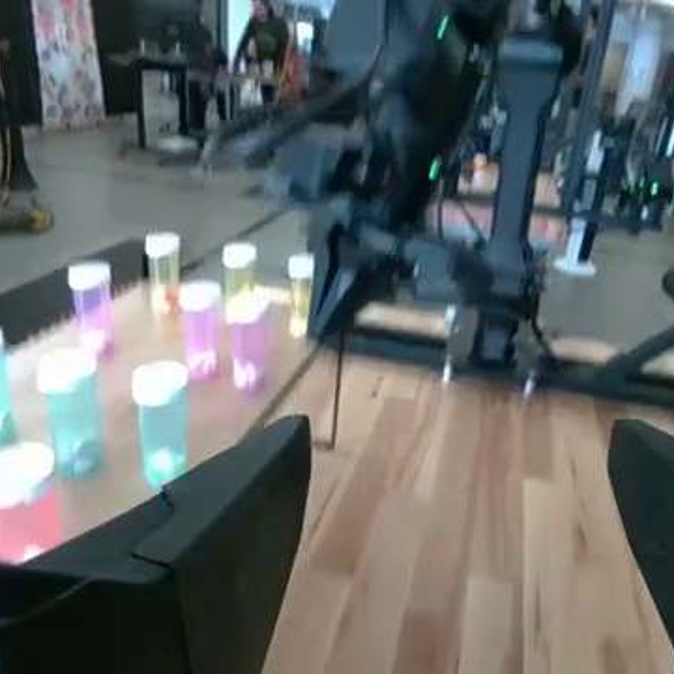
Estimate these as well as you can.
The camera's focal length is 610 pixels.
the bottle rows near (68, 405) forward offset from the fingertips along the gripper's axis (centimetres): 17.7
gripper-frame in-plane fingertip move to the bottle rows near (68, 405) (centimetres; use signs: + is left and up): 18.7, -7.8
